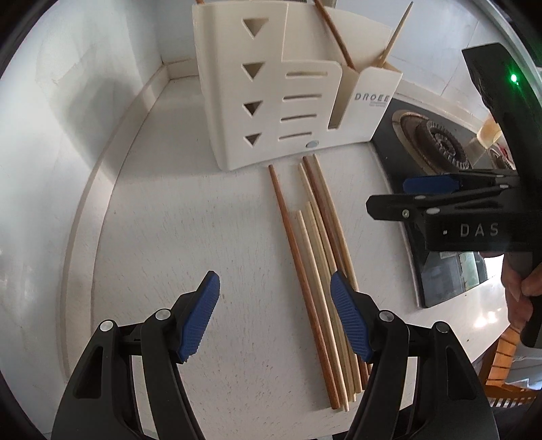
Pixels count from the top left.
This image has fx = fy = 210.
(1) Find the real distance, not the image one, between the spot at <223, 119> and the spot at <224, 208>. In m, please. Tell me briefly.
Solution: Taking depth into account, the spot at <223, 119> and the spot at <224, 208> are 0.085 metres apart.
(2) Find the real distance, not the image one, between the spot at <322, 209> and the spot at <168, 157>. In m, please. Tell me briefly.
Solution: Taking depth into account, the spot at <322, 209> and the spot at <168, 157> are 0.192 metres apart.
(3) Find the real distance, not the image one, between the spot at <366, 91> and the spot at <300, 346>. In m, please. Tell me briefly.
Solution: Taking depth into account, the spot at <366, 91> and the spot at <300, 346> are 0.251 metres apart.
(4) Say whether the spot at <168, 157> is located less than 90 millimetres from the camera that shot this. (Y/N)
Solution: N
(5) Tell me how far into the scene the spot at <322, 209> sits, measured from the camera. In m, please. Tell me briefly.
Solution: The distance between the lens and the spot at <322, 209> is 0.204 metres.
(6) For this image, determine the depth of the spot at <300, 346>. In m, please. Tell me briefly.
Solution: The depth of the spot at <300, 346> is 0.150 metres.
